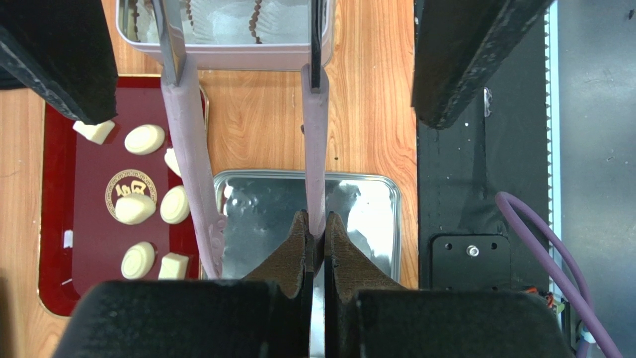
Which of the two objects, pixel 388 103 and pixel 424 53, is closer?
pixel 424 53

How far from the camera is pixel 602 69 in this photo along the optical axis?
0.292 m

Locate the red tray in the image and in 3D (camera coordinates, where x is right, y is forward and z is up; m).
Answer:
(56, 187), at (-0.270, 0.325, -0.005)

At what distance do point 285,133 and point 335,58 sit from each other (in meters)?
0.088

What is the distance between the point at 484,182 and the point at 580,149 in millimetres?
92

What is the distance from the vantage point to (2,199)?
13.33 inches

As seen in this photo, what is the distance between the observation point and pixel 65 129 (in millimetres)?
329

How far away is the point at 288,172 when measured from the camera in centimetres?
31.2

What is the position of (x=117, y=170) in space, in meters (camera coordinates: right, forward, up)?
(-0.209, 0.326, 0.012)

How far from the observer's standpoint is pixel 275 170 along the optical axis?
312mm

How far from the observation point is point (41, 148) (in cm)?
33.5

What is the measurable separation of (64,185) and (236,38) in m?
0.234

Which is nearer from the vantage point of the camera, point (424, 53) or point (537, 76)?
point (424, 53)

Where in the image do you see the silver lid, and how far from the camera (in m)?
(261, 216), 0.317 m

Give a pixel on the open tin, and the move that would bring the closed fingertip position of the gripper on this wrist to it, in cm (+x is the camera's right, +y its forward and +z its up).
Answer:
(224, 55), offset (-8.5, 13.1, 12.9)

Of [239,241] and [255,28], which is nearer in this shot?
[255,28]

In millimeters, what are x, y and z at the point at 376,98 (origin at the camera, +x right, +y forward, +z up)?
(52, 311, 80)

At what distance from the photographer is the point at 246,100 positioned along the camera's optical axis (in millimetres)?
320

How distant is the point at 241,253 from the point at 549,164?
0.996 ft

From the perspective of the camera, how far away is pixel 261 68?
309mm
